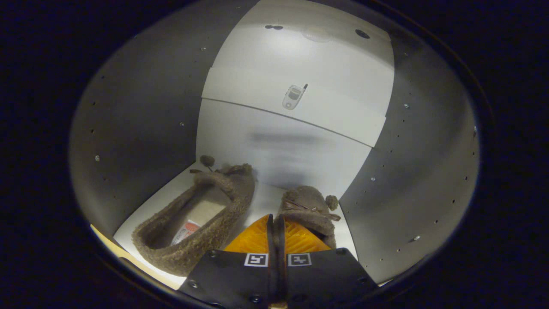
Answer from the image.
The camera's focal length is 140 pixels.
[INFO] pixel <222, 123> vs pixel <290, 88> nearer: pixel <290, 88>
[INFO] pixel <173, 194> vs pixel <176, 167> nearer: pixel <173, 194>
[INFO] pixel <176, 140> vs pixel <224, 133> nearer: pixel <176, 140>
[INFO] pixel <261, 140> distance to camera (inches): 9.9
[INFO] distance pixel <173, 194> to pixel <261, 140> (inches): 7.5
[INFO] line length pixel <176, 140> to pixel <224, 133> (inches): 3.7
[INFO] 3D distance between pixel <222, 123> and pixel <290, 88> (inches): 5.6
